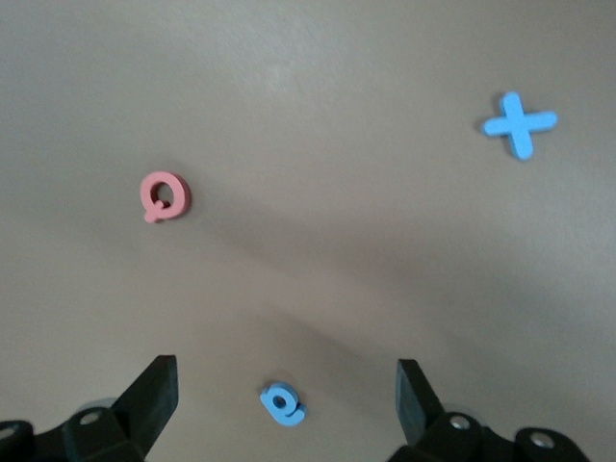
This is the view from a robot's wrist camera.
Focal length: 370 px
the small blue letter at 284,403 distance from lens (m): 0.28
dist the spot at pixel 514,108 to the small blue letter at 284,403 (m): 0.25
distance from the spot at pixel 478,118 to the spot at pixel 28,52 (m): 0.30
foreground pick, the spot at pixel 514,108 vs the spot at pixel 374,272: spot at pixel 514,108
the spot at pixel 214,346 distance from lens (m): 0.28
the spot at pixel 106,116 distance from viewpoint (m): 0.25
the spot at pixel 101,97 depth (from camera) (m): 0.25
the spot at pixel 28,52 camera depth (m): 0.25
